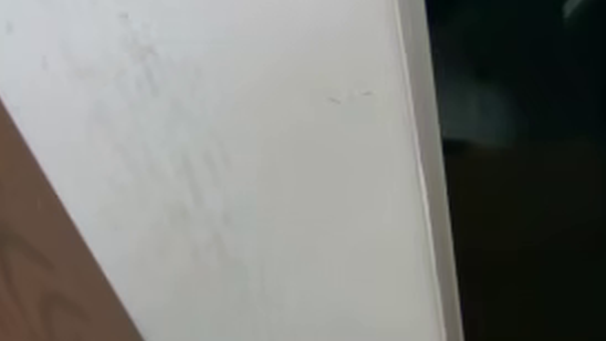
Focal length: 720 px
1. Tell me the distance from the viewpoint to the spot at (268, 187). (in mm) Use a full sentence.
Along the camera's viewing axis, the spot at (268, 187) is 716mm out.
2. Order the spot at (321, 246) and the spot at (587, 45) by distance to the camera: which is closest? Use a full sentence.
Comparing the spot at (321, 246) with the spot at (587, 45), the nearer to the camera is the spot at (587, 45).
3. Identify the one closer to the camera: the spot at (534, 257) or the spot at (18, 317). Use a full sentence.
When the spot at (534, 257) and the spot at (18, 317) are compared by distance to the camera, the closer is the spot at (18, 317).
4. What's the distance to the spot at (111, 80) from the camera position? (in mm) Use a full sentence.
The z-distance from the camera to the spot at (111, 80) is 628mm.
5. Find the distance between the spot at (432, 58) and the camera. (in mm) Use a full sentence.
The estimated depth of the spot at (432, 58) from the camera is 633mm.
